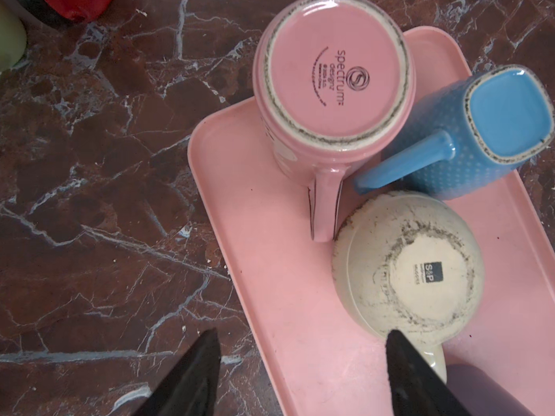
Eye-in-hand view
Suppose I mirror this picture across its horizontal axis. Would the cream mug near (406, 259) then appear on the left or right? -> right
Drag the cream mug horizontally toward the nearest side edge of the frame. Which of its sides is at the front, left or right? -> right
